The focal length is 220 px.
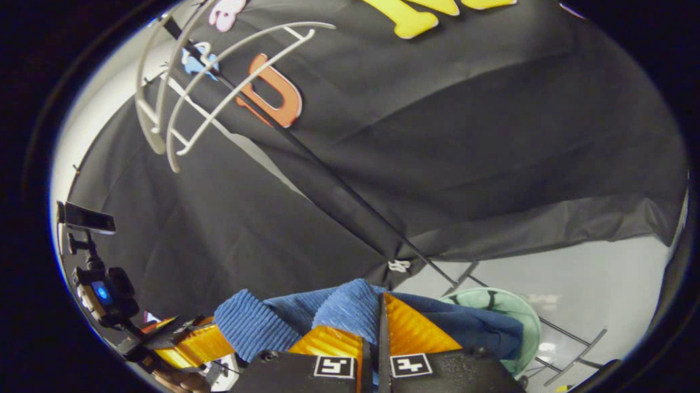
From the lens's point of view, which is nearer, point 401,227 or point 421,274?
point 401,227

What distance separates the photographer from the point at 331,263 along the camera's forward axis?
104.1 cm

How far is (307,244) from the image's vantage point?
982mm

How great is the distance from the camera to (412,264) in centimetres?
112.1

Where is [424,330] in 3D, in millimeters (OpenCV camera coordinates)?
(36, 76, 84)

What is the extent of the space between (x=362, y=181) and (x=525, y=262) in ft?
2.830

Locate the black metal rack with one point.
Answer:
[321, 163]

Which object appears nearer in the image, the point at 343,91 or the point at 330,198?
the point at 343,91

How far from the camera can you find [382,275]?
1111 mm

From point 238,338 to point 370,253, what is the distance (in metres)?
1.000

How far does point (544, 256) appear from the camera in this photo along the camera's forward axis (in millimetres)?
633

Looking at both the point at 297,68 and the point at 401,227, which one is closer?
the point at 297,68

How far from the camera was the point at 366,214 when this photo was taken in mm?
944

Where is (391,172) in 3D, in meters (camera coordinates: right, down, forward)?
(0.137, -0.093, 0.714)

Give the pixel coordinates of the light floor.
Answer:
(610, 280)

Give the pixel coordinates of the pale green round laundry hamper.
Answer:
(510, 307)

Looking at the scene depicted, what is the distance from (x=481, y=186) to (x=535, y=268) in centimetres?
55.8

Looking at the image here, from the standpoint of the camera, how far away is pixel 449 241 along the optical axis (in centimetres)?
93.0

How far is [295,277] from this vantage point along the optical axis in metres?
1.054

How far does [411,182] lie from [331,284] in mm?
784
